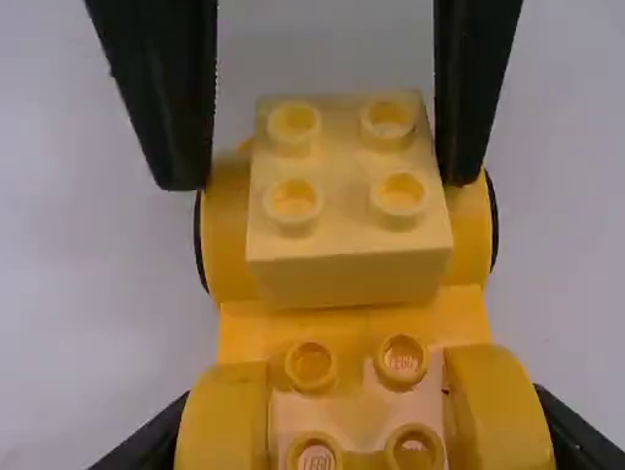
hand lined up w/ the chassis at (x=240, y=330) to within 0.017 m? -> No
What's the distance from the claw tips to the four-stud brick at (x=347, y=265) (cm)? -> It's 3.5 cm.
